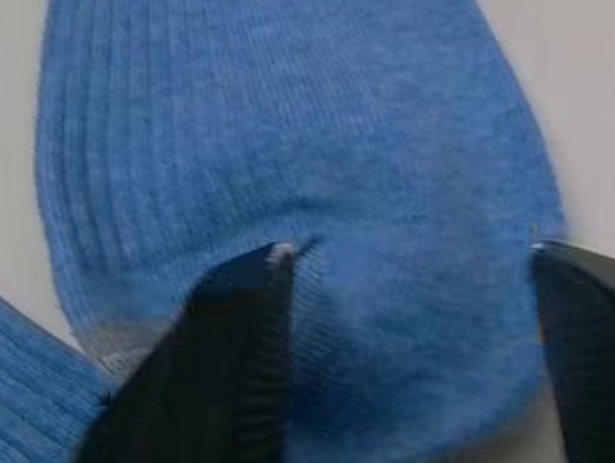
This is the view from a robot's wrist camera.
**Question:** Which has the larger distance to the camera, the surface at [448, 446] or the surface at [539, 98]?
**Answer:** the surface at [539, 98]

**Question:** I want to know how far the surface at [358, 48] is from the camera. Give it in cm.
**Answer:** 12.9 centimeters

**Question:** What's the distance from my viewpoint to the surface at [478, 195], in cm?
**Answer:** 11.4 centimeters

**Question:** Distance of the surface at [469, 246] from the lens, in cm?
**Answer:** 11.0 centimeters

